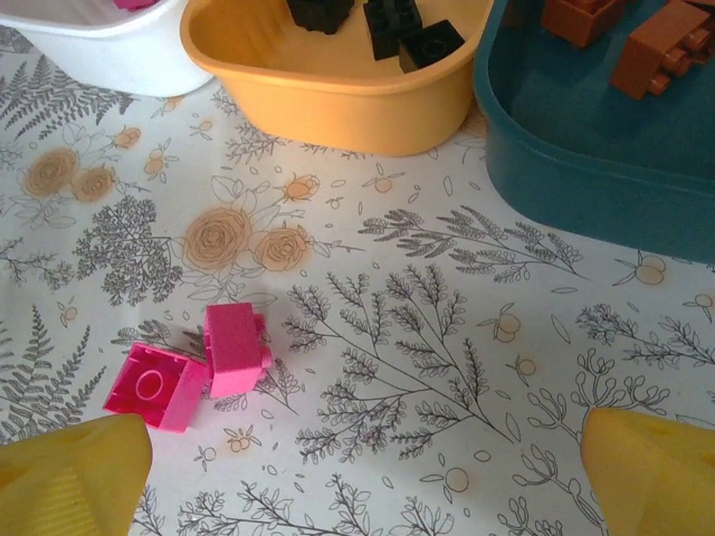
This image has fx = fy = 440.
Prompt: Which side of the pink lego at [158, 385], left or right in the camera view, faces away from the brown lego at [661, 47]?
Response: Left.

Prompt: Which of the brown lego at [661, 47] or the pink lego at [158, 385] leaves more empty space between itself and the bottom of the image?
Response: The brown lego.

